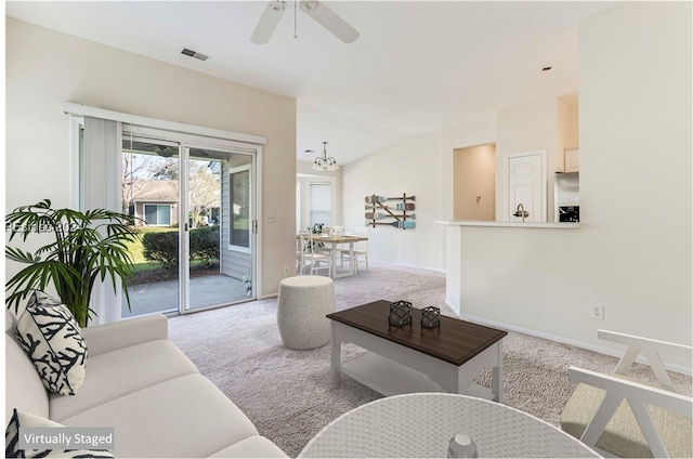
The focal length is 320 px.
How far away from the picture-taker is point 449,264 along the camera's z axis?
12.9 ft

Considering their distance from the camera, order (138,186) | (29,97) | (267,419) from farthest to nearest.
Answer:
(138,186) → (29,97) → (267,419)

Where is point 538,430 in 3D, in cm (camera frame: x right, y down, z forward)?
(42, 44, 71)

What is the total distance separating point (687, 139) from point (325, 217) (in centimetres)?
705

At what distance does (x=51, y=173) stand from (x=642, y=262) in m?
5.02

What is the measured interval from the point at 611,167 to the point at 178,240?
169 inches

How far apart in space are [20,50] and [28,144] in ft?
2.60

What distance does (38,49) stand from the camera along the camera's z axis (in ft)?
9.22

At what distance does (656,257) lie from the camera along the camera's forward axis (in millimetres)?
2400

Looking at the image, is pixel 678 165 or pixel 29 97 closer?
pixel 678 165

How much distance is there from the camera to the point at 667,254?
2.36 meters

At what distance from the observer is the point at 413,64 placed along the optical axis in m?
3.56

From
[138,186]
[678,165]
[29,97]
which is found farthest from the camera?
[138,186]

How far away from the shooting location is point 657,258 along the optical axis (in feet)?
7.86

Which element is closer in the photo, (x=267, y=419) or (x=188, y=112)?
(x=267, y=419)

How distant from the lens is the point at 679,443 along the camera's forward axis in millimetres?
1054

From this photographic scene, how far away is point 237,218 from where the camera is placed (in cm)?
416

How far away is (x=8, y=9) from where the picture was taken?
103 inches

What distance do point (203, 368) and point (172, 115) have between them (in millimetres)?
2698

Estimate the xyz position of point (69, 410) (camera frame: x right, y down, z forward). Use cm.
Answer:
(-105, 69, 121)

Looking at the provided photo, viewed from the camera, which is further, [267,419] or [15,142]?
[15,142]

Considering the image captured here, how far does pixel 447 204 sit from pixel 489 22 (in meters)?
3.78

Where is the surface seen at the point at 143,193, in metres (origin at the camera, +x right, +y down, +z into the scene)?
(-2.21, -0.39, 3.47)
